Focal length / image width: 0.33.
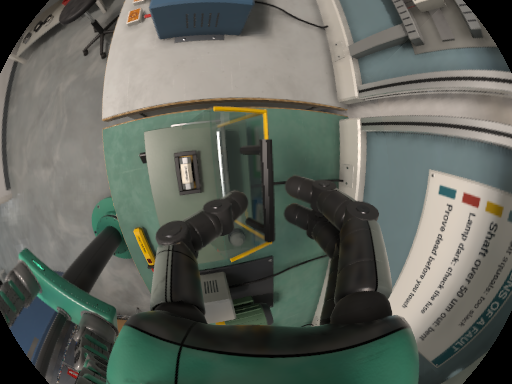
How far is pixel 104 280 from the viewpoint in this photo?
3.475ft

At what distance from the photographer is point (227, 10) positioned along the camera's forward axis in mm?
211

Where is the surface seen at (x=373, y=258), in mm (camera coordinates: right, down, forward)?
(38, 22, 43)

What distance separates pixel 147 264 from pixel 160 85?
491mm

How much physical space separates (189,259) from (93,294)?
234.6cm

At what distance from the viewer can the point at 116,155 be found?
1.034ft

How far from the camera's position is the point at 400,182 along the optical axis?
1.079ft

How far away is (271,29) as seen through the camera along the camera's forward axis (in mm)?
338

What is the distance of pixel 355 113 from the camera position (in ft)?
1.561

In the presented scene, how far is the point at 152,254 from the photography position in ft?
1.281

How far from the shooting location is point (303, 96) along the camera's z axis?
422mm

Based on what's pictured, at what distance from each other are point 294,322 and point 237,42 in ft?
3.873

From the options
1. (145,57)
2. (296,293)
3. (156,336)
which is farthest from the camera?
(296,293)

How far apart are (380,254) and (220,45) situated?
0.506m

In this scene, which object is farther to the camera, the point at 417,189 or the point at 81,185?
the point at 81,185

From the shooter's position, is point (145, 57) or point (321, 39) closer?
point (145, 57)

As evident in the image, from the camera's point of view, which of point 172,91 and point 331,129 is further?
point 331,129

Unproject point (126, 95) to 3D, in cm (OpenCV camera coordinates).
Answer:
(-31.9, -23.8, 28.5)

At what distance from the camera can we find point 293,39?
0.364 meters

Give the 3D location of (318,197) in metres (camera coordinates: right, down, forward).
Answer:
(0.037, 0.003, 0.095)

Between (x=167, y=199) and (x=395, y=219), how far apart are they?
56.1 centimetres

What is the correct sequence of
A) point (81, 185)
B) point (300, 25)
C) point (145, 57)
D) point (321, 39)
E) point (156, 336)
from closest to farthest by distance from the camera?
point (156, 336), point (145, 57), point (300, 25), point (321, 39), point (81, 185)

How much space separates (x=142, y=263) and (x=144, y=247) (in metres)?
0.082
